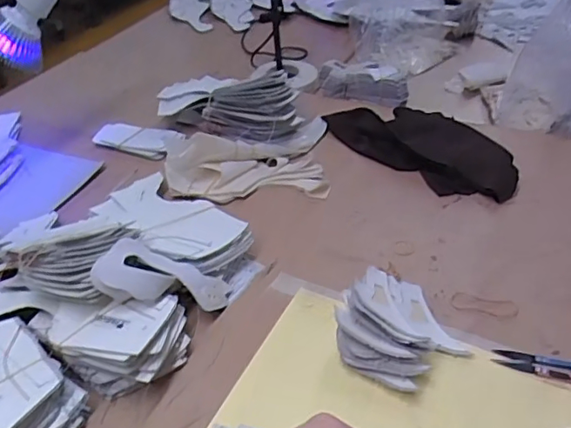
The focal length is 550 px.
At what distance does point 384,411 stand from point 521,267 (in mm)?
220

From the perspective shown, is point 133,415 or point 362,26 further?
point 362,26

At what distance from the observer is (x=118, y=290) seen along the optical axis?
0.462 meters

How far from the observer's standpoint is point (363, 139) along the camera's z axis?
711mm

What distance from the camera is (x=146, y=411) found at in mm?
454

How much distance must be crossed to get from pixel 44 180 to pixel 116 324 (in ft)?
1.091

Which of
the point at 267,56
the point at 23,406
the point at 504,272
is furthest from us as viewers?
the point at 267,56

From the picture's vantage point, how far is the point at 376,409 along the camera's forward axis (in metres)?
0.439

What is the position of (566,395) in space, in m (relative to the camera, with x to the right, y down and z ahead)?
(0.226, 0.146, 0.439)

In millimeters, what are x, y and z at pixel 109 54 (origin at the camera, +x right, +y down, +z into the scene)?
(-331, -300, 1026)

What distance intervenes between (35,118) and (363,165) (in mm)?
511

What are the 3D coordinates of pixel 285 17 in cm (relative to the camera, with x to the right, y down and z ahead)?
(0.1, -41.4, 115.3)

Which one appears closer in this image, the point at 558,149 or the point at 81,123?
the point at 558,149

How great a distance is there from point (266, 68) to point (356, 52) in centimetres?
17.6

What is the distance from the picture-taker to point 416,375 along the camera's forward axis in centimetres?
44.5

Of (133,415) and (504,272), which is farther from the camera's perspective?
(504,272)

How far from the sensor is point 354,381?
457 millimetres

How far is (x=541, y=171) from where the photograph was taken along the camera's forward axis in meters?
0.653

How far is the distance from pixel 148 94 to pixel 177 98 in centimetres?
19.7

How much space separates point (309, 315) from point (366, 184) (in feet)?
0.667

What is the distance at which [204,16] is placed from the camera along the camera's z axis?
3.902 feet

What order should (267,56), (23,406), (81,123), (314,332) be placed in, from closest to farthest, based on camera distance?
(23,406) < (314,332) < (81,123) < (267,56)

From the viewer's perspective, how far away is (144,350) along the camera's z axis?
43.4cm
